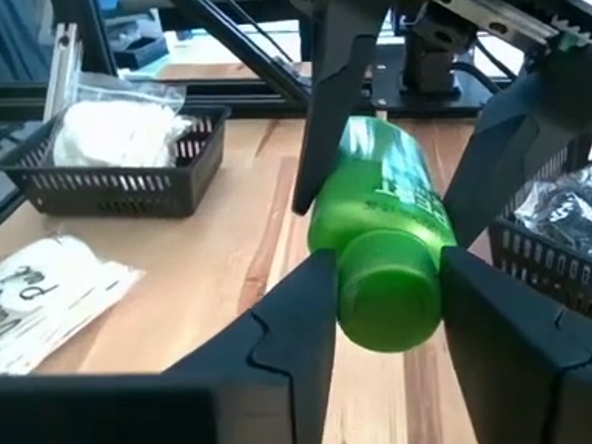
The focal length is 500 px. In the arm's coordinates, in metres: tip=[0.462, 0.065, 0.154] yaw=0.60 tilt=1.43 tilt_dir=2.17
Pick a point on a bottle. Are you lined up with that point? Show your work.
Bottle: pixel (380, 224)
Going straight down, the gripper lands at: (397, 264)
Gap right in the picture ≈ -0.004 m
Gap up in the picture ≈ 0.007 m
Picture right, in the arm's axes = (cos(yaw), sin(yaw)) = (cos(0.60), sin(0.60)) = (0.825, 0.565)
Picture up, in the arm's axes = (-sin(yaw), cos(yaw)) = (-0.565, 0.825)
Move = gap right × picture right + gap up × picture up = -0.004 × (0.825, 0.565) + 0.007 × (-0.565, 0.825) = (-0.007, 0.004) m
New position = tip + move = (0.462, 0.065) + (-0.007, 0.004) = (0.455, 0.069) m
Distance to move = √((-0.007)² + 0.004²) = 0.008 m
Lined up (within 0.02 m)? 0.008 < 0.02, so yes
